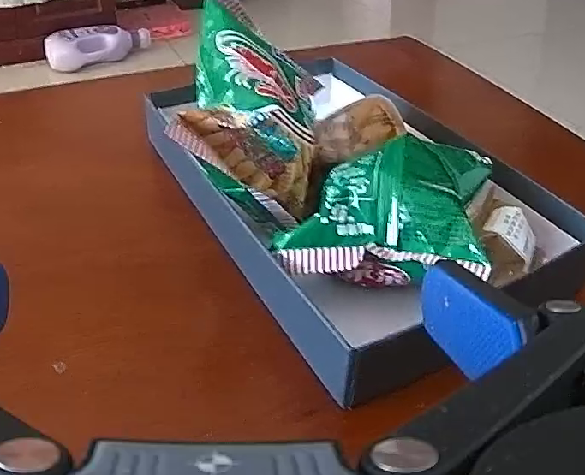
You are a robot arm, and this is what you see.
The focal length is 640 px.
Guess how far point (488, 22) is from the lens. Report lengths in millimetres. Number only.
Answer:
2284
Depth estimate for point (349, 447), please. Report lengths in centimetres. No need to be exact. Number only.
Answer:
27
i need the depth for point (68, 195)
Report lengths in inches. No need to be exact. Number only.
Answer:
17
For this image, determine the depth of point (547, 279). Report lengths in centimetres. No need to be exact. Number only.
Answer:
32
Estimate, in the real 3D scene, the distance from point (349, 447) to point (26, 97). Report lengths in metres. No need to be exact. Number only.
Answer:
0.46
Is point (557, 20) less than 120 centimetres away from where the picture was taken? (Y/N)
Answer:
N
